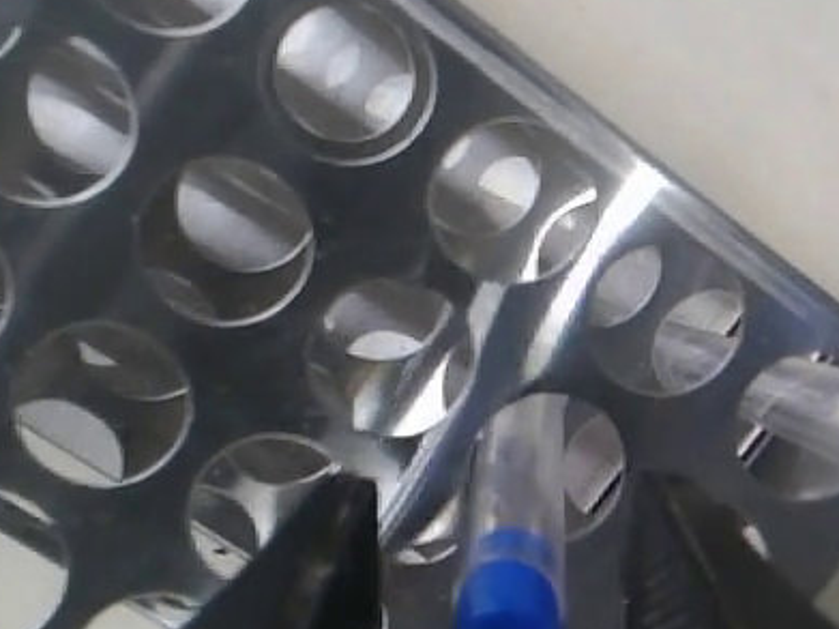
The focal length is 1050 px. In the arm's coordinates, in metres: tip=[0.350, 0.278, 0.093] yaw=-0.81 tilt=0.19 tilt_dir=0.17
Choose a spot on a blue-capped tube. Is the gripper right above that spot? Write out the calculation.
Blue-capped tube: at (513, 602)
Where the gripper would land: (509, 547)
Offset right in the picture ≈ -0.001 m
Offset up in the picture ≈ 0.000 m
Picture right, in the arm's axes = (cos(yaw), sin(yaw)) = (cos(-0.81), sin(-0.81)) = (0.689, -0.724)
Picture up, in the arm's axes = (-sin(yaw), cos(yaw)) = (0.724, 0.689)
Move = offset right · picture right + offset up · picture up = -0.001 · (0.689, -0.724) + 0.000 · (0.724, 0.689) = (-0.001, 0.001) m
New position = tip + move = (0.350, 0.278) + (-0.001, 0.001) = (0.349, 0.279) m
Distance to move = √((-0.001)² + 0.001²) = 0.001 m
Lined up (within 0.02 m)? 0.001 < 0.02, so yes
